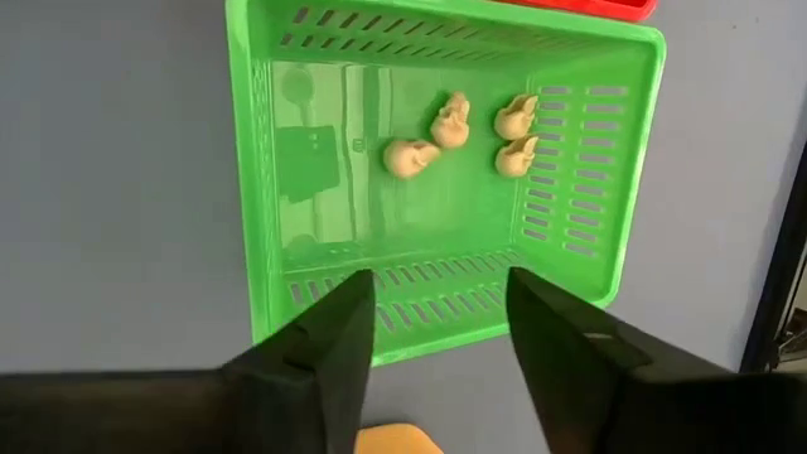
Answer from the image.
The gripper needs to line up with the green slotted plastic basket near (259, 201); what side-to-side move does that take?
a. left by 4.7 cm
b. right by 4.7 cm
a.
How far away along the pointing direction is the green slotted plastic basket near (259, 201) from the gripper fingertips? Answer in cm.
0.7 cm
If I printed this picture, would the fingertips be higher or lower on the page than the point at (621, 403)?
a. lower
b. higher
b.
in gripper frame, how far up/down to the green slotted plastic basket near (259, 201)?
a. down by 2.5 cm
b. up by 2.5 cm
b.
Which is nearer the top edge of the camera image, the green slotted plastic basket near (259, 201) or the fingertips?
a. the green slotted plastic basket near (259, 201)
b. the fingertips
a.
